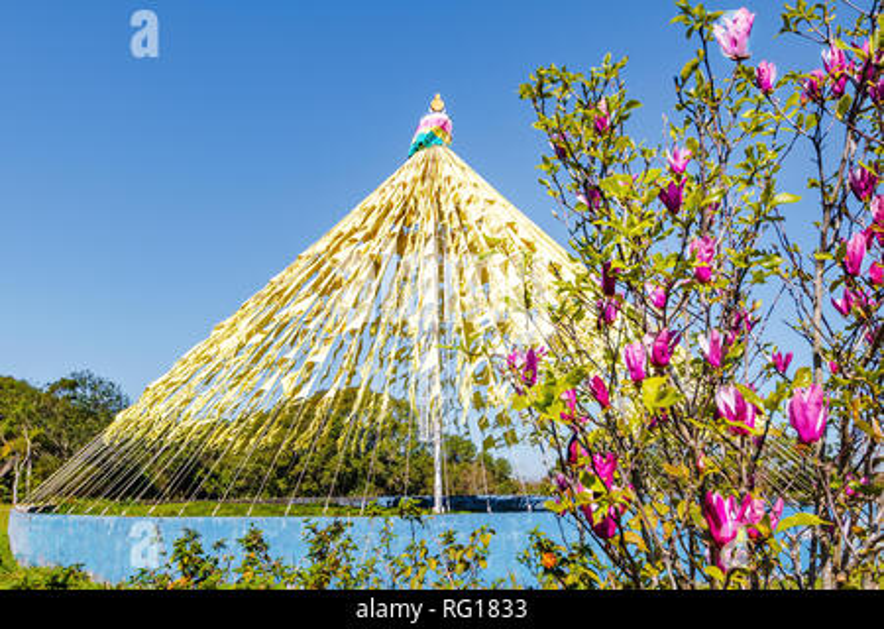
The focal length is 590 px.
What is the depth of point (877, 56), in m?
1.112
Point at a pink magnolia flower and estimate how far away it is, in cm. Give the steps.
Position in the image: (808, 413)
Edges: (808, 443), (810, 386)
Span in the image = √((810 - 808)² + (443 - 386)²) = 57 px
Actual span ≈ 9.0 cm
Depth = focal length · actual span / span in the image = 590 · 9.0 / 57 = 93.2 cm
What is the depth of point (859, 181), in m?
1.128
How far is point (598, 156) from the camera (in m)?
1.222
